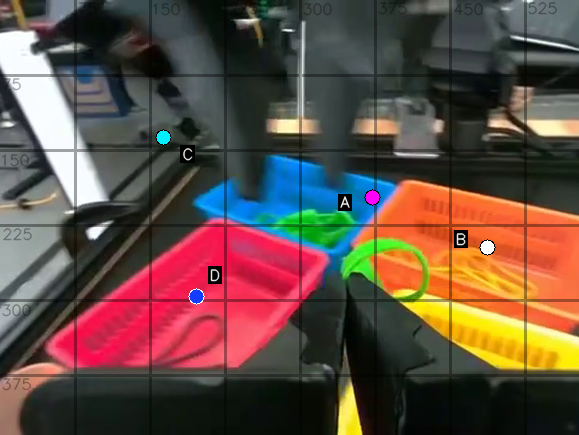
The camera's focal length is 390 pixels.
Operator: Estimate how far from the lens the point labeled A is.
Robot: 0.369 m.
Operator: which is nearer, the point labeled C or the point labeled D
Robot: The point labeled D.
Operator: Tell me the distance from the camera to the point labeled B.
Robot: 0.333 m.
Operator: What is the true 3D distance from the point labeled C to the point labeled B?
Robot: 2.786 m.
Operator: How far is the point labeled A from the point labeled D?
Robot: 0.181 m.
